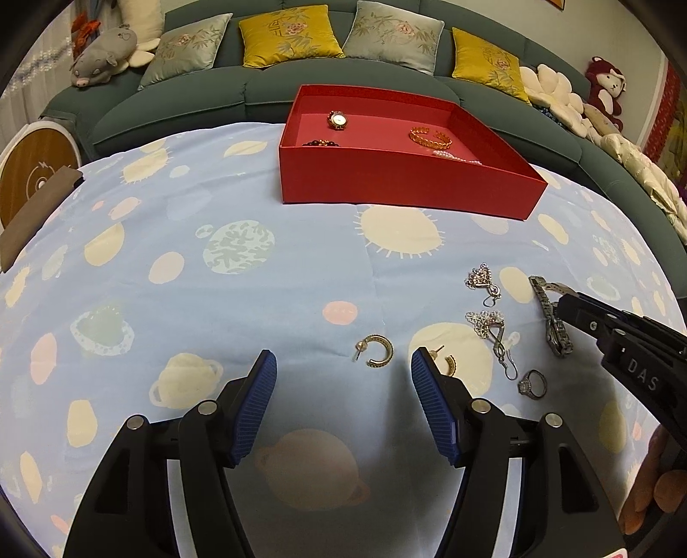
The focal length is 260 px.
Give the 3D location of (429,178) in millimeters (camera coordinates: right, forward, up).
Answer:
(64, 185, 84)

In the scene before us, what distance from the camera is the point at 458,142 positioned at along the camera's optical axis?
0.321 m

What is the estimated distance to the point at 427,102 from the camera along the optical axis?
0.321 m

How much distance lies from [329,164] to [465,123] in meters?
0.274

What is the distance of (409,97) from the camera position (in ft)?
1.033

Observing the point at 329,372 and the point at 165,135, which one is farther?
the point at 165,135

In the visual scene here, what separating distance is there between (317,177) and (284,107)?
2.275ft

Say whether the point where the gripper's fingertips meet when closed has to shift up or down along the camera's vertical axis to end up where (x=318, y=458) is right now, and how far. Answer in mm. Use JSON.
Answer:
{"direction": "down", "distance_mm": 42}

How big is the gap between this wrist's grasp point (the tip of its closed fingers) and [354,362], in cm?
0.5

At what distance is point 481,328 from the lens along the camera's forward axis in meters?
0.148

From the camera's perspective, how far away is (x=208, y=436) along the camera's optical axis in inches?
2.39

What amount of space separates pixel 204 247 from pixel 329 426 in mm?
143

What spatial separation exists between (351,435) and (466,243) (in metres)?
0.161

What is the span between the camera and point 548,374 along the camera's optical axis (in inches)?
5.15

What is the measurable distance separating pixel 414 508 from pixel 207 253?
19.5 centimetres

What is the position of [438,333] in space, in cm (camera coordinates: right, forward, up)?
(5.3, 14.5, -2.6)

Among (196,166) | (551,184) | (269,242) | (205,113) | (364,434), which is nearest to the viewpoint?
(364,434)

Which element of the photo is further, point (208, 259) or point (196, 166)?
point (196, 166)

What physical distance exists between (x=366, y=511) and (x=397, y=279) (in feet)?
0.434

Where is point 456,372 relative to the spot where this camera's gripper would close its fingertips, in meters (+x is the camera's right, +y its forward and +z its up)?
(0.061, 0.001, -0.011)

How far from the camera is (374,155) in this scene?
0.548 feet

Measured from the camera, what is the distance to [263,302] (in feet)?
0.484

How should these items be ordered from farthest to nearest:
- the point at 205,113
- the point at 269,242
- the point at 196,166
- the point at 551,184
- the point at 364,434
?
the point at 205,113, the point at 551,184, the point at 196,166, the point at 269,242, the point at 364,434

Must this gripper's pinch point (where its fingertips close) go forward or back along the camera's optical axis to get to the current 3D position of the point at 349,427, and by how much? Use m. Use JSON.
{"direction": "back", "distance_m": 0.018}

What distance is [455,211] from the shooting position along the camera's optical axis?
21.5cm

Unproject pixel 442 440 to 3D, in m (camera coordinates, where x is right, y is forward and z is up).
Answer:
(0.032, 0.072, -0.049)

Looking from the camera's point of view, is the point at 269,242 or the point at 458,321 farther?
the point at 269,242
